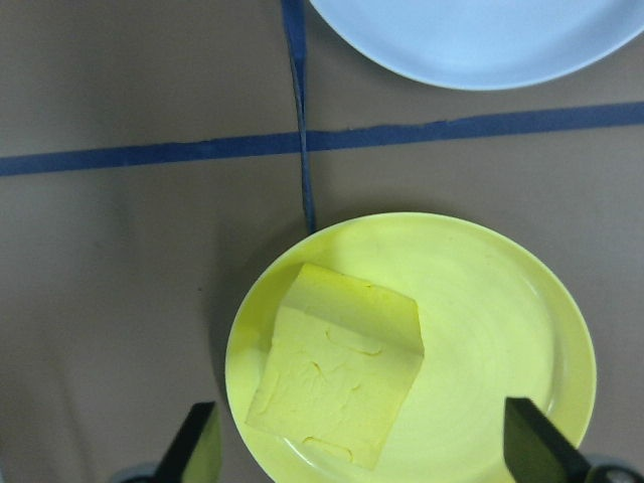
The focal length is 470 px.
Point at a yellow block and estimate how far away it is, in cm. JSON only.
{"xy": [337, 362], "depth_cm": 20.2}
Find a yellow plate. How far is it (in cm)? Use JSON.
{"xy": [502, 333], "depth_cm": 24.8}
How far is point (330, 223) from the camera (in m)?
0.25
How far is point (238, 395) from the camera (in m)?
0.27
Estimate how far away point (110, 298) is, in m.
0.29
